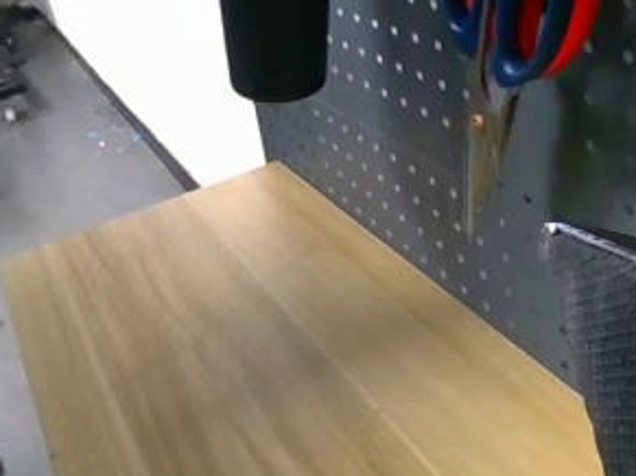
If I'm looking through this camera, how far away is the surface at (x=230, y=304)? 0.627 m
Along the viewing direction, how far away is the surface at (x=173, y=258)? 0.699 m
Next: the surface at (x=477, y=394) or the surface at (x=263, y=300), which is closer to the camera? the surface at (x=477, y=394)
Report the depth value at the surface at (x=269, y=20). 0.486 m
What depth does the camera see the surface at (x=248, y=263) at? 0.674 m
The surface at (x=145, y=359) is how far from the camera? 0.582 m
